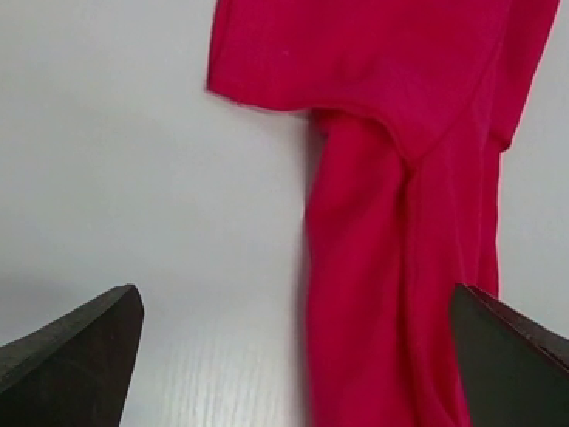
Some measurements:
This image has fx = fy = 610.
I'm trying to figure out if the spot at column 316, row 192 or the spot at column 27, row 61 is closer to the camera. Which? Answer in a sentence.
From the camera's viewpoint, the closer of the spot at column 316, row 192 and the spot at column 27, row 61 is the spot at column 27, row 61.
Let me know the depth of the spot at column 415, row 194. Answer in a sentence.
The range from the camera to the spot at column 415, row 194 is 289 millimetres.
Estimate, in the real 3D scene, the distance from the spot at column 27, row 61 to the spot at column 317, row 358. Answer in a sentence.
The straight-line distance between the spot at column 27, row 61 and the spot at column 317, row 358 is 176 millimetres.
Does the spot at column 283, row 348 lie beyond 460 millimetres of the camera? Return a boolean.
false
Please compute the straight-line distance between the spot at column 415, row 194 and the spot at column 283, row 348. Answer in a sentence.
The straight-line distance between the spot at column 415, row 194 and the spot at column 283, row 348 is 95 millimetres.
